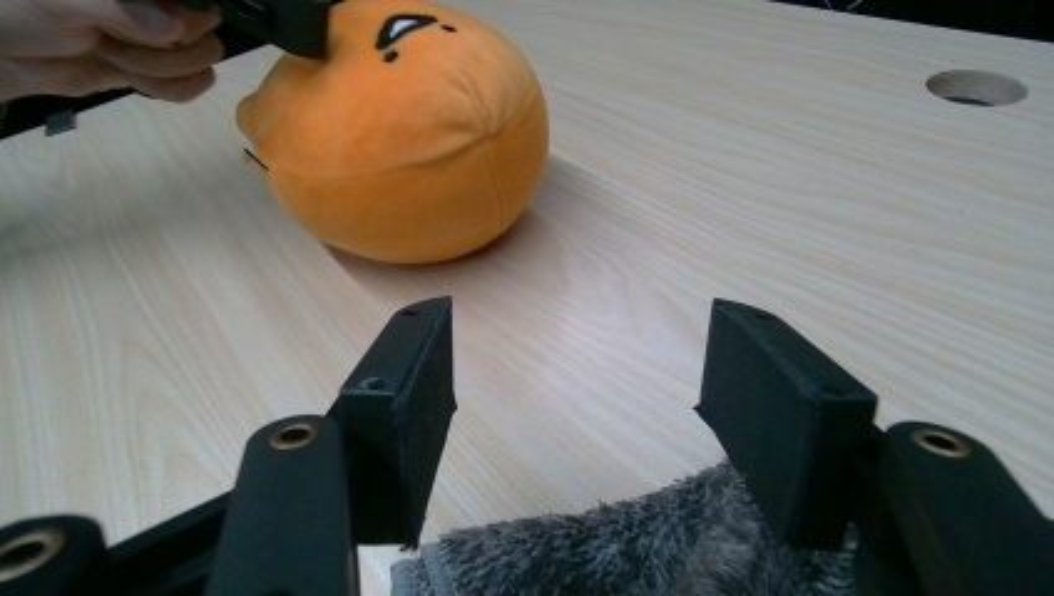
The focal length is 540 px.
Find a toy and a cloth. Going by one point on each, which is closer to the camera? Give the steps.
Toy: at (398, 137), depth ≈ 20.1 cm
Cloth: at (647, 547), depth ≈ 13.9 cm
Depths: 13.9 < 20.1
Closer: cloth
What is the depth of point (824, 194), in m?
0.265
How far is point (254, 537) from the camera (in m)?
0.052
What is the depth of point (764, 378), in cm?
8.0
